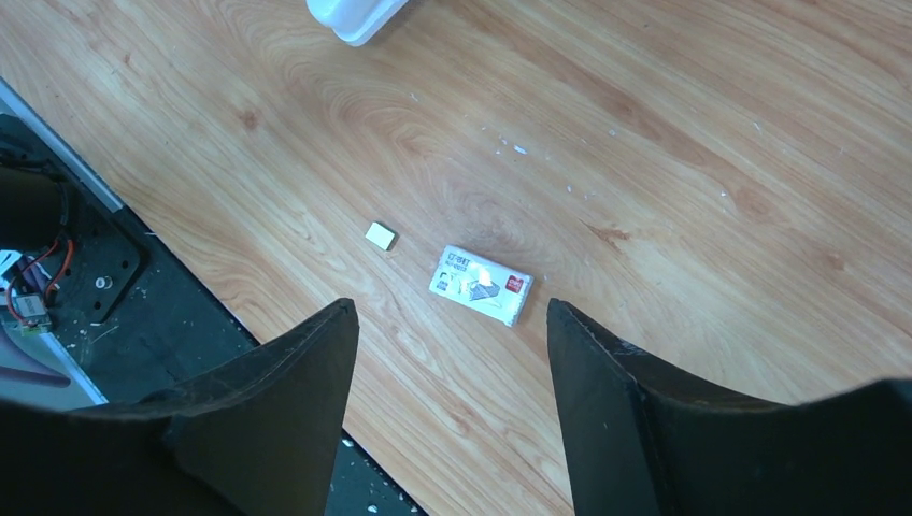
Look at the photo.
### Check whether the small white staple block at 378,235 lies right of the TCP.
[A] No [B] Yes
[A] No

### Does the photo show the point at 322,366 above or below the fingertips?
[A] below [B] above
[A] below

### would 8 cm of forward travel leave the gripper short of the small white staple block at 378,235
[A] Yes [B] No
[A] Yes

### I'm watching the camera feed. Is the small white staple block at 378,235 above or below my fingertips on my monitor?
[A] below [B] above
[B] above

